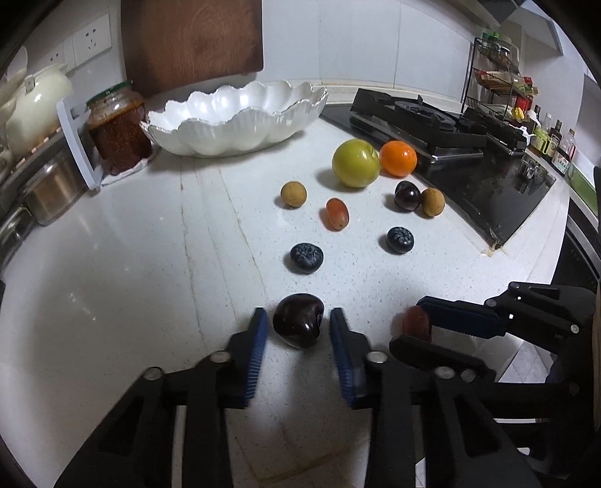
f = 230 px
pixel (332, 135) depth value: 32 centimeters.
camera depth of pixel (292, 280): 15 centimeters.
pixel (279, 400) z distance from camera: 10 centimeters.
est. distance pixel (346, 257) to pixel (332, 135): 24 centimeters.
est. distance pixel (458, 201) to pixel (292, 280): 20 centimeters.
estimated 3D distance, pixel (185, 328) to pixel (341, 60): 62 centimeters.
depth to pixel (185, 328): 13 centimeters.
